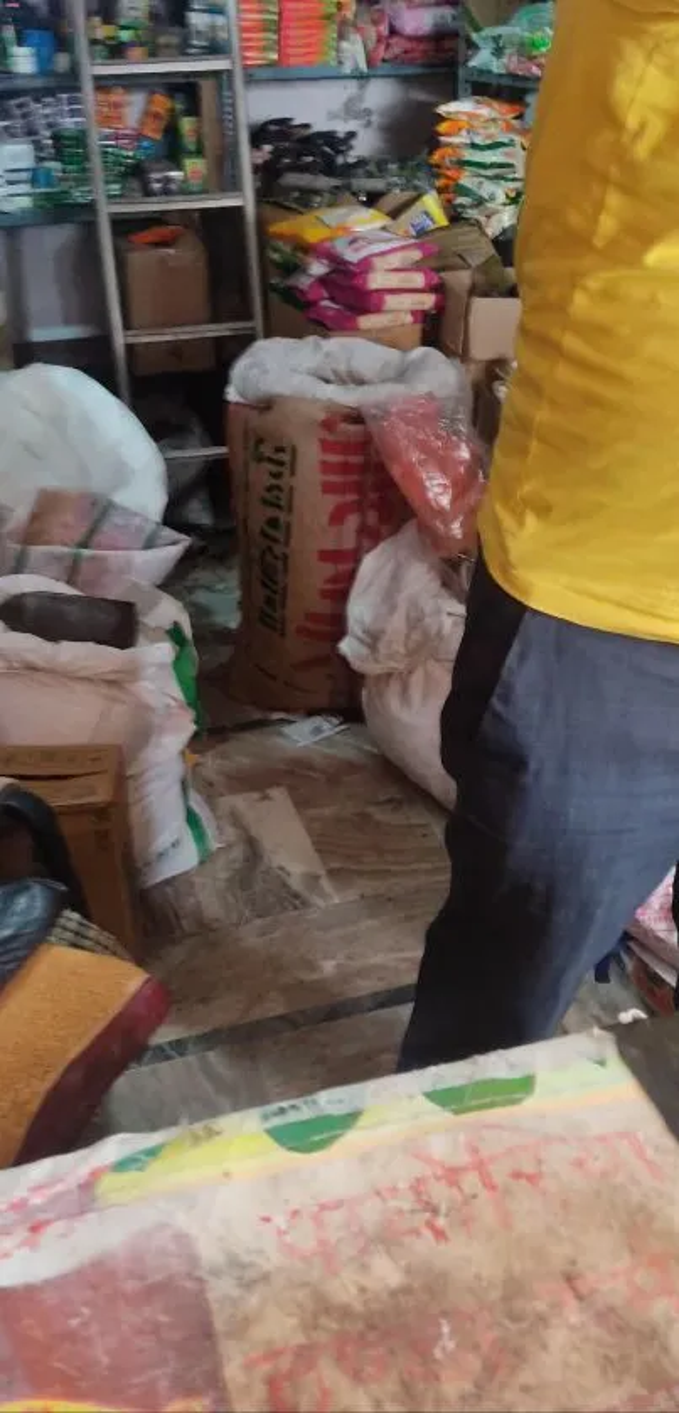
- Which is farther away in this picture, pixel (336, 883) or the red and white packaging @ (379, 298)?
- The red and white packaging @ (379, 298) is more distant.
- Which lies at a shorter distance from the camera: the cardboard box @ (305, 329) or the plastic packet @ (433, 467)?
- The plastic packet is in front.
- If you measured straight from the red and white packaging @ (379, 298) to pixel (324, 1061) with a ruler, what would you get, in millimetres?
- Best guess: 1851 millimetres.
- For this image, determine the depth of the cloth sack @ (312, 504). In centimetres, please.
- The cloth sack @ (312, 504) sits about 390.9 centimetres away.
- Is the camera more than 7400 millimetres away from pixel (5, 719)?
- Nope.
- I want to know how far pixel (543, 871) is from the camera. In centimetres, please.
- About 256.6 centimetres.
